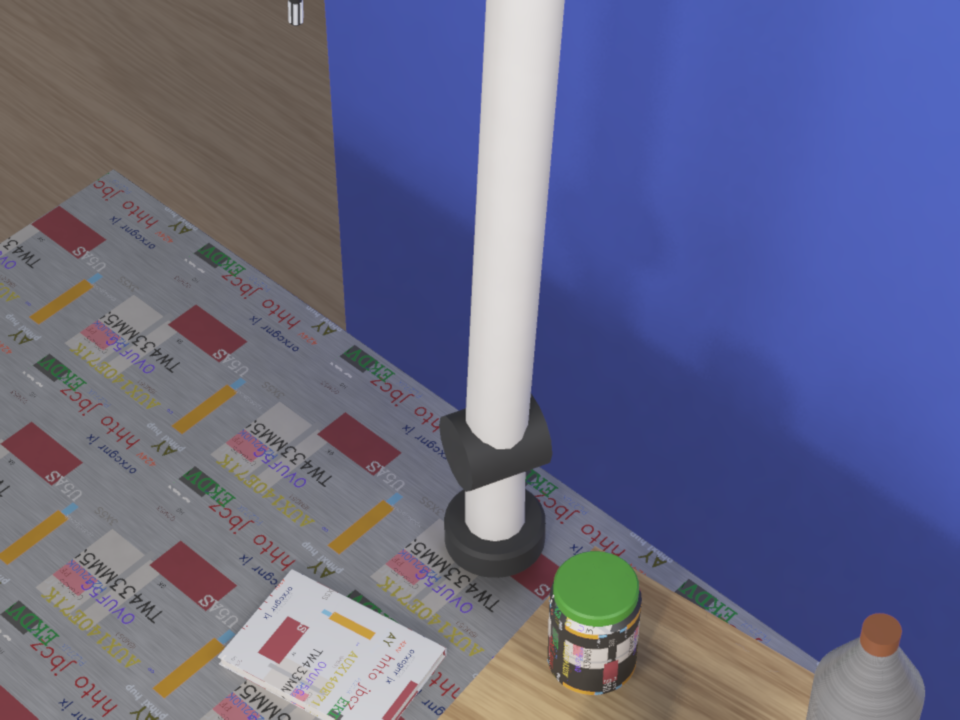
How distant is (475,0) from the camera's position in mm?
2466

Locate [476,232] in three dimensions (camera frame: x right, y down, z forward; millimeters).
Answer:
(-3, -104, 1814)

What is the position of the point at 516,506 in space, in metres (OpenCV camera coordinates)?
(0.034, 0.137, 2.092)

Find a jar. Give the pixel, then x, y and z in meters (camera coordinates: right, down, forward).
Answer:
[594, 623], at (0.100, 0.231, 1.956)

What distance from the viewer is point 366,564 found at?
2142 millimetres

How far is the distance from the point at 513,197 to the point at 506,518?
1.451ft

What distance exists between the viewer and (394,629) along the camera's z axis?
81.71 inches

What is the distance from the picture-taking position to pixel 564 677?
202.9 cm

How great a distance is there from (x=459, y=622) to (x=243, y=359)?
40.5cm

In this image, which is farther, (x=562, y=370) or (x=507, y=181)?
(x=562, y=370)

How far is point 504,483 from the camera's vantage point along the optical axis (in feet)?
6.748

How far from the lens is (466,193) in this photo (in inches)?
106.10

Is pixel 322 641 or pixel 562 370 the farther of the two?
pixel 562 370

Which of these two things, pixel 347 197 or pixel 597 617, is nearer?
pixel 597 617

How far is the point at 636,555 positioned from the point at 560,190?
1.838 ft

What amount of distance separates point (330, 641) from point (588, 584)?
259 millimetres

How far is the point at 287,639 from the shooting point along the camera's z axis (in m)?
2.068

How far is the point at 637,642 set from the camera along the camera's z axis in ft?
6.635
